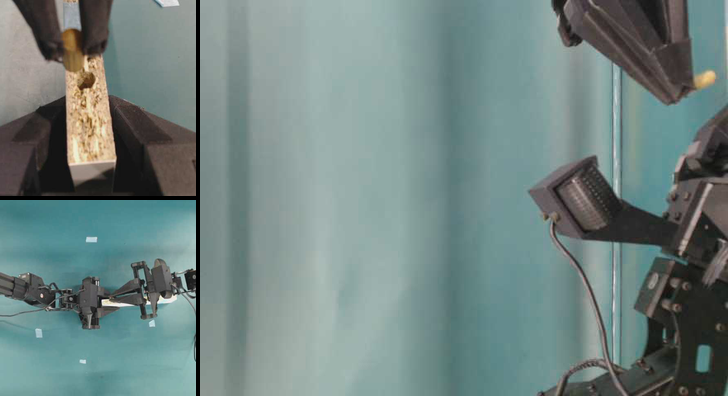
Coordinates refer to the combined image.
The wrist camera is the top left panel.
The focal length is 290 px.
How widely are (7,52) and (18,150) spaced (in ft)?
0.476

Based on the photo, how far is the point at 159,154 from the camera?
0.087m

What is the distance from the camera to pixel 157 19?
237mm

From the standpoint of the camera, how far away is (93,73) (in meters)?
0.137

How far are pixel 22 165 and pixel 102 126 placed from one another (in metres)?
0.052

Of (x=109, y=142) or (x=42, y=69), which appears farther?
(x=42, y=69)

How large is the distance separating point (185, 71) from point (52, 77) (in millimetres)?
95

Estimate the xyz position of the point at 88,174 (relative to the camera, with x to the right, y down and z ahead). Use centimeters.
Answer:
(-0.4, 3.1, 11.7)

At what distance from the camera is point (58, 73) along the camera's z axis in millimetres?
205

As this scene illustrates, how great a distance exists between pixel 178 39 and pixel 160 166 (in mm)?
161

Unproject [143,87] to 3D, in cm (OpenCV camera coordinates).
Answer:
(3.2, -0.7, 19.8)

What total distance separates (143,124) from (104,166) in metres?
0.023

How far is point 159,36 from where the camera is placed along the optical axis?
0.225m

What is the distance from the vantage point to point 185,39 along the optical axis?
0.224 m

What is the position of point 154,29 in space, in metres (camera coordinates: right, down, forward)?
(0.045, -0.054, 0.230)

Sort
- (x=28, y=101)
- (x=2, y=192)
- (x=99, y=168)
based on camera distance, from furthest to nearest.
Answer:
(x=28, y=101), (x=99, y=168), (x=2, y=192)

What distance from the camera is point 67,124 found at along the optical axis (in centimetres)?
13.9

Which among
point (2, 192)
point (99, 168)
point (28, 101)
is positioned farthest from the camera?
point (28, 101)

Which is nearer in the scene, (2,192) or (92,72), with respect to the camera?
(2,192)

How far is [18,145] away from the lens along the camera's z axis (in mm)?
90

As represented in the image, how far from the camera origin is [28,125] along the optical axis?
0.354 ft

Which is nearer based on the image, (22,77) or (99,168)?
(99,168)

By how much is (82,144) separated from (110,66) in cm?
10.3
